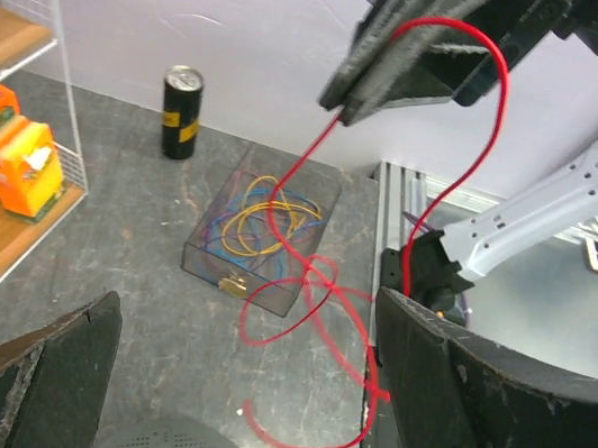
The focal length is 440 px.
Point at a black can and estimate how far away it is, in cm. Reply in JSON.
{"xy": [181, 110], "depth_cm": 63.6}
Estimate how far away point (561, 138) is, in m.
0.73
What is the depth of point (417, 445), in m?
0.11
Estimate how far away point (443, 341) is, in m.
0.10
